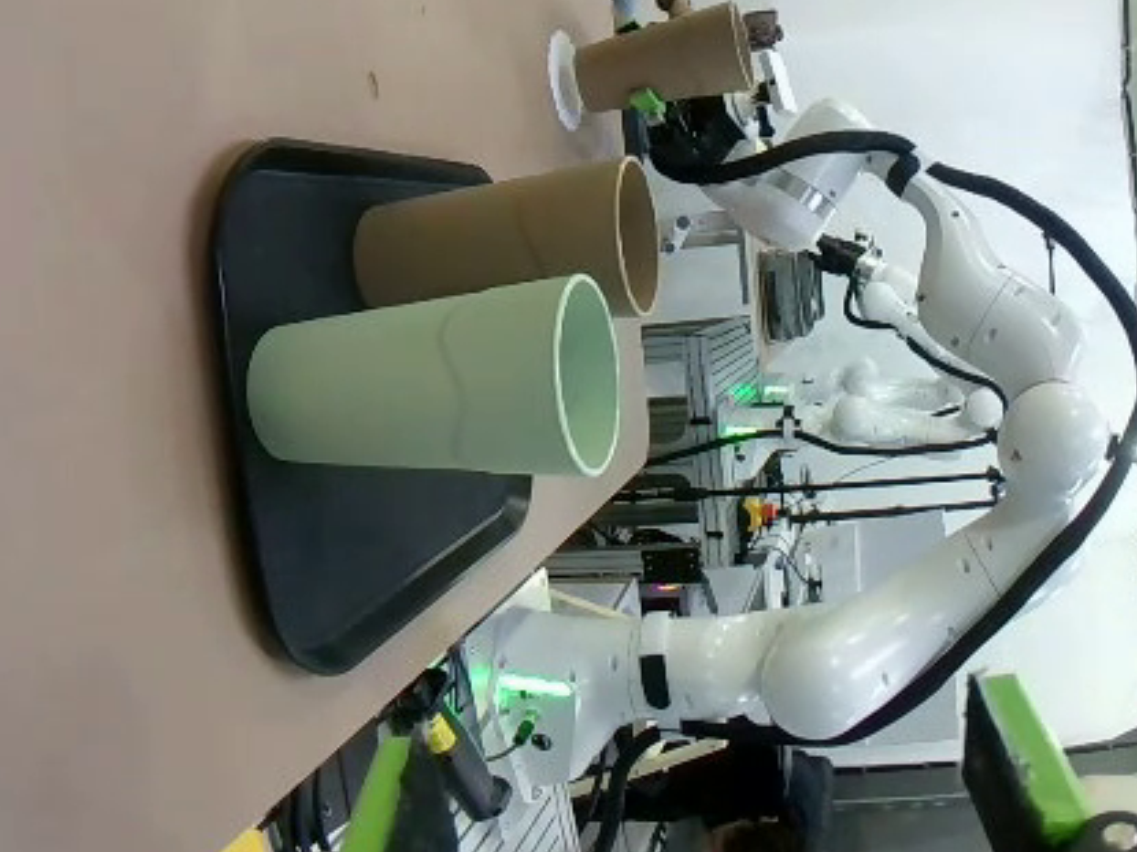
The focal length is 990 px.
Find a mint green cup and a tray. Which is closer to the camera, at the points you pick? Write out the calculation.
Mint green cup: pixel (436, 390), depth: about 39.2 cm
Tray: pixel (300, 560), depth: about 45.4 cm
Comparison: 39.2 < 45.4
Closer to the camera: mint green cup
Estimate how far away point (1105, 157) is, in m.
3.372
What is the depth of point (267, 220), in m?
0.443
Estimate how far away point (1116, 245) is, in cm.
341.5
